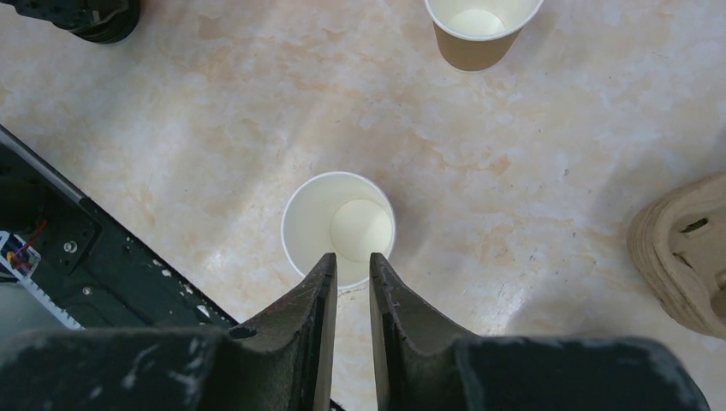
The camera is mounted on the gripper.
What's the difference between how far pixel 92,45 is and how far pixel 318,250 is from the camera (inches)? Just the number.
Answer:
4.7
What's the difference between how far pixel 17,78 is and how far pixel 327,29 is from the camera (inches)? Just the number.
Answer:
3.1
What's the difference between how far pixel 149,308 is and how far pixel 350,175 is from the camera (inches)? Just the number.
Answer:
4.8
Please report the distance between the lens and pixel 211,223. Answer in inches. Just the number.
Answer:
15.7
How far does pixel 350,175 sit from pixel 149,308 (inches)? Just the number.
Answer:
11.4
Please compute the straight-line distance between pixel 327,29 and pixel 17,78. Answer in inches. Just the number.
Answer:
16.2
